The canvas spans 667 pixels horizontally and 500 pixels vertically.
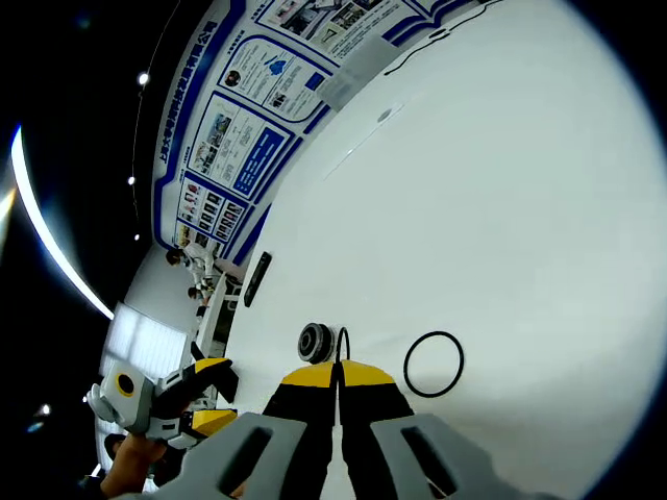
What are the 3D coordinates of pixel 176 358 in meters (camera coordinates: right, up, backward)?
(-2.819, -1.758, -2.799)

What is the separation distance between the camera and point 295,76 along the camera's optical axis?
1487 millimetres

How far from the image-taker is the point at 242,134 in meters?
1.965

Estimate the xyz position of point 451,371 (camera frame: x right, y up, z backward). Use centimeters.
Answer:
(6.8, -6.8, -10.7)

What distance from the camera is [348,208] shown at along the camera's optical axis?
0.319 meters

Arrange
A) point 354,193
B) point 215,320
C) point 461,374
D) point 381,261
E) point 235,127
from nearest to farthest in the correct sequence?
point 461,374, point 381,261, point 354,193, point 215,320, point 235,127

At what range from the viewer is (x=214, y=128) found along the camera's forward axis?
1.855 m

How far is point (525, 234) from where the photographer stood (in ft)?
0.329

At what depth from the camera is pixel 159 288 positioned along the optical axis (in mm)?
3159

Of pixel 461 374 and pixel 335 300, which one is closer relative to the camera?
pixel 461 374

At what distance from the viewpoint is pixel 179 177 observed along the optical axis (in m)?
2.327

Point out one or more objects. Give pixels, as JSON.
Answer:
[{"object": "thin black rubber ring", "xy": [344, 342]}]

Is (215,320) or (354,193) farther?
(215,320)

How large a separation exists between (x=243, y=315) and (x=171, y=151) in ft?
9.233

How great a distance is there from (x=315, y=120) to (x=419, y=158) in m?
2.114

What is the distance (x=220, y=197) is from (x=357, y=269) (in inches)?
119.03

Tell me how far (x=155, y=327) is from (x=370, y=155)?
4.350m

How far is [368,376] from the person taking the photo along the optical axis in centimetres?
8.8
